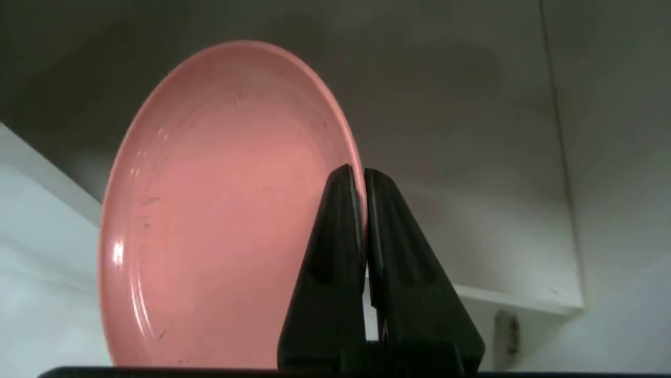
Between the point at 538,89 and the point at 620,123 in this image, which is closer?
the point at 620,123

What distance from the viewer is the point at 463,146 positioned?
311mm

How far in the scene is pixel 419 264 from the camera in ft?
0.264

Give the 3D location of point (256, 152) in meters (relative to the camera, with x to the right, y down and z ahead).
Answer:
(-0.034, -0.016, 0.154)

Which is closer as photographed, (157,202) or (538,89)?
(157,202)

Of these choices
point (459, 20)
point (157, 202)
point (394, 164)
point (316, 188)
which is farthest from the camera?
point (459, 20)

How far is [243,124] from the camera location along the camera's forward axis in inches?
6.15

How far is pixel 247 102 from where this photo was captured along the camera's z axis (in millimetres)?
152

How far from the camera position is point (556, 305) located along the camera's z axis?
216mm

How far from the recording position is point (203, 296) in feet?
0.528

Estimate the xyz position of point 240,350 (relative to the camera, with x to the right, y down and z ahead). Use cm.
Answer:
(-3.8, 6.8, 14.2)

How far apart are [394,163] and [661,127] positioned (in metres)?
0.183

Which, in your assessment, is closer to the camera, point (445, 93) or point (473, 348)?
point (473, 348)

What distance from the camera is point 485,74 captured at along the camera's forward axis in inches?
14.59

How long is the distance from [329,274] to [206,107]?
4.69 inches

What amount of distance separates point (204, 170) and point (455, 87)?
29.3 centimetres

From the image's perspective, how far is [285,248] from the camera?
0.468ft

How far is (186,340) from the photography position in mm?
157

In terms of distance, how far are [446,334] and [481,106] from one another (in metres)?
0.322

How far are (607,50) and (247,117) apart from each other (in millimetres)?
231

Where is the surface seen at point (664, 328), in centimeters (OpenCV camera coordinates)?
(14.2, 6.0, 14.3)

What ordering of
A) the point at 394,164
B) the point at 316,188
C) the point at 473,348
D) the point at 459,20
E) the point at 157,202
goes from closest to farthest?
the point at 473,348
the point at 316,188
the point at 157,202
the point at 394,164
the point at 459,20

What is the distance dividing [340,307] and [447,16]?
1.506ft
